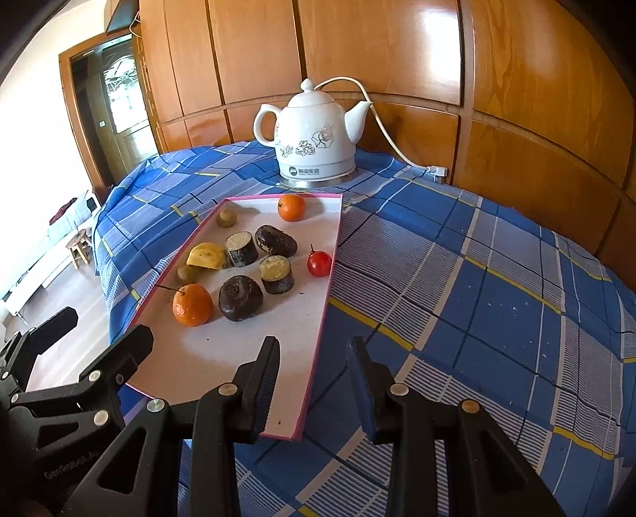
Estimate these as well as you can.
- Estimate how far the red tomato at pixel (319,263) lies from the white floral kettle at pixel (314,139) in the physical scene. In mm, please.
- Around 235 mm
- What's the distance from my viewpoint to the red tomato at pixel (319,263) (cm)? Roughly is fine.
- Around 24 cm
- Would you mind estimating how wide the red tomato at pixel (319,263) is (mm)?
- Around 24 mm
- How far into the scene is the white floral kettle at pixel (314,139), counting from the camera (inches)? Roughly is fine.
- Around 14 in
